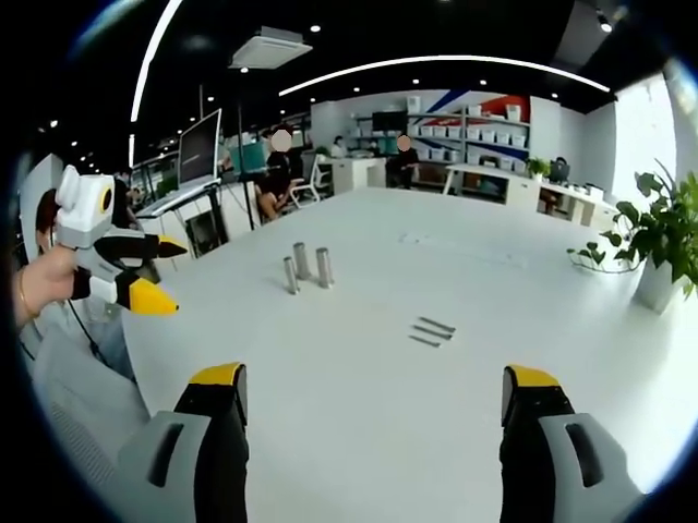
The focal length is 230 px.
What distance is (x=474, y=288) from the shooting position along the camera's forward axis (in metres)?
0.364

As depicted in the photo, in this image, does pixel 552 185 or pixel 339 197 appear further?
pixel 552 185

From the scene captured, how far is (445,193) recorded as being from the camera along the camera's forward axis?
112.60 inches

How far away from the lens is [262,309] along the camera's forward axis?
33.4 cm

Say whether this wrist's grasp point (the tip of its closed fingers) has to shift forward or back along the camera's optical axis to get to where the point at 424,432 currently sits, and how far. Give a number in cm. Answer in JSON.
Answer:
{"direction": "forward", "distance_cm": 4.3}

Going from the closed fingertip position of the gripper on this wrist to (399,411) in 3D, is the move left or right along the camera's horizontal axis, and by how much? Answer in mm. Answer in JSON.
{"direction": "right", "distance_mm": 31}

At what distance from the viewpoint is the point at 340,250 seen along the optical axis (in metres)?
0.510

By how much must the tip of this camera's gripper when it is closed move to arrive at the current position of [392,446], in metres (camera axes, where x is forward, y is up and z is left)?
(0.033, -0.097, -0.021)

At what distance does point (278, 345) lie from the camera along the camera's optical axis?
270mm

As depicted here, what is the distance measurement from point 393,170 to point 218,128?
381.6 cm

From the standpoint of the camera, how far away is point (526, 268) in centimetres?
40.8

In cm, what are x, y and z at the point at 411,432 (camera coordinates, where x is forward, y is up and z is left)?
(17.0, -15.2, -4.4)

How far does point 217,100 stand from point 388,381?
512.4cm

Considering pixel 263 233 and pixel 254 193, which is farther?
pixel 254 193

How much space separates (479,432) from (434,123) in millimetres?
5689

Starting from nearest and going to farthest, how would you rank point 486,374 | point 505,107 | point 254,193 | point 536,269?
point 486,374, point 536,269, point 254,193, point 505,107

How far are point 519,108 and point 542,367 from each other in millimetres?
5526

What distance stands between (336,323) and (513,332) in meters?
0.249

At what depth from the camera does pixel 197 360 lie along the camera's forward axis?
23.5 centimetres

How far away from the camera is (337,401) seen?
0.204 meters

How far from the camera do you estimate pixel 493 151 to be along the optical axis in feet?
12.803

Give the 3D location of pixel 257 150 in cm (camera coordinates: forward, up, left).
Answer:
(158.3, 94.7, 86.2)

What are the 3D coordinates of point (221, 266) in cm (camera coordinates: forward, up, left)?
(46.8, 0.1, 32.9)

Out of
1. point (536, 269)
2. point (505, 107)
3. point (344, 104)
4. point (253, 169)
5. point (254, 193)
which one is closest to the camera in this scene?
point (536, 269)

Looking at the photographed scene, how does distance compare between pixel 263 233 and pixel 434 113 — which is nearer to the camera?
pixel 263 233

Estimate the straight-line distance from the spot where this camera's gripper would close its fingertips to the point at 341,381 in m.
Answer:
0.120

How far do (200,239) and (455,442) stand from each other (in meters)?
2.802
